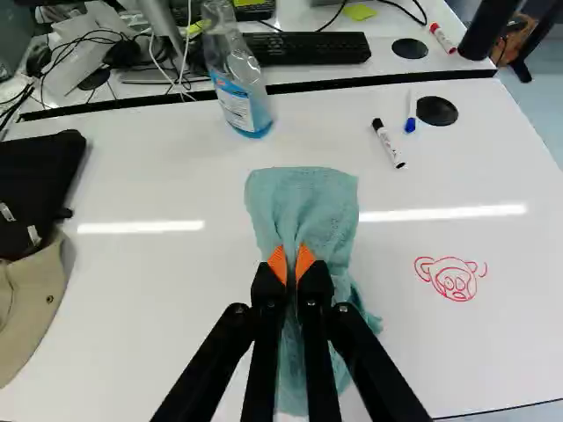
The span of the red drawing from edge to edge is 3.5 inches.
The range from the camera to the white table is 12.4 inches.
Between the red drawing and the spray bottle, the one more in the foreground is the red drawing.
Between the spray bottle and the red drawing, the distance is 17.5 inches.
The distance from the camera to the green towel comes out to 6.1 inches.
